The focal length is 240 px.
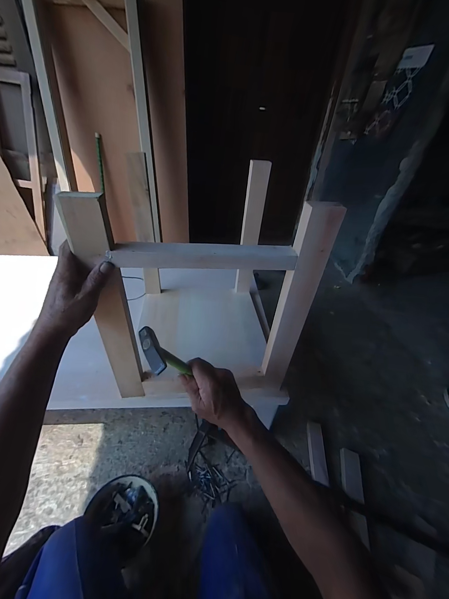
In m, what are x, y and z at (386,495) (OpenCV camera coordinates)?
(0.527, 0.638, 0.775)

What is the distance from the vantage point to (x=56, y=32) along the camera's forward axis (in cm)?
113.2

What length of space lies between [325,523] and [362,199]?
1748 mm

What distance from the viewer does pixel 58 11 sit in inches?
43.33

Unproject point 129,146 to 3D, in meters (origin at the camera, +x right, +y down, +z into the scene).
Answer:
(-0.555, -0.896, 1.391)

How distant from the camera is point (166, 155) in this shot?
1418 millimetres

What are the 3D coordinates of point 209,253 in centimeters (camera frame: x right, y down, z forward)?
(-2.3, -7.2, 37.4)

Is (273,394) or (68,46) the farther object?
(68,46)

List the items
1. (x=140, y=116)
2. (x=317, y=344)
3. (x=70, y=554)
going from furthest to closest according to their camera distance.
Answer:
1. (x=140, y=116)
2. (x=317, y=344)
3. (x=70, y=554)

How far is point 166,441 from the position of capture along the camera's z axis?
838mm

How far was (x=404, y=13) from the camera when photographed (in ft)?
3.864

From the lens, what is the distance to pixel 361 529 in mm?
663

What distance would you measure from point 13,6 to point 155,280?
1861mm

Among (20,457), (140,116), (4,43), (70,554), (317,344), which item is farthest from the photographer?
(4,43)

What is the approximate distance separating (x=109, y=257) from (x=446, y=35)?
5.499 ft

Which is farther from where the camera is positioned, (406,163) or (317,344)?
(406,163)

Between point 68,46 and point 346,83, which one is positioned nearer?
point 68,46

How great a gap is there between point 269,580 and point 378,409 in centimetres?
74.6

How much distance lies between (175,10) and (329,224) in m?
1.605

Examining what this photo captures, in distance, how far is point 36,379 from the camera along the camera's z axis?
0.960ft

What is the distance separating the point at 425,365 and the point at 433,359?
54mm

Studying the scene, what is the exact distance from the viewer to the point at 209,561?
1.712 feet

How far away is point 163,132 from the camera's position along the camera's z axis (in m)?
1.368
